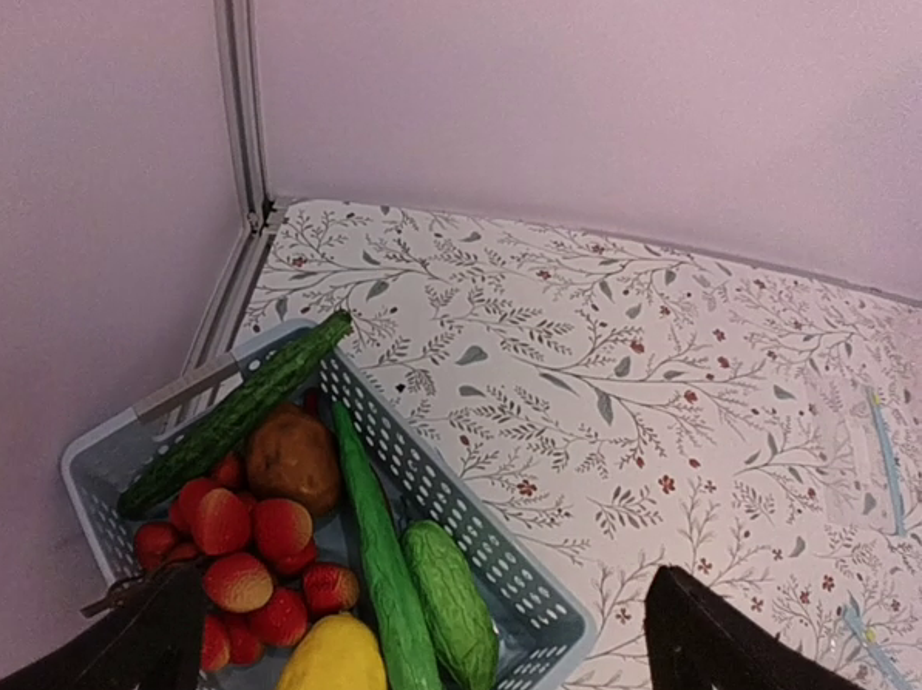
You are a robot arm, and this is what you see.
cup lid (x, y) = cup lid not found
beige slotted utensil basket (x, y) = can't see any beige slotted utensil basket
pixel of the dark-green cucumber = [235, 414]
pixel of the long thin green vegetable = [377, 553]
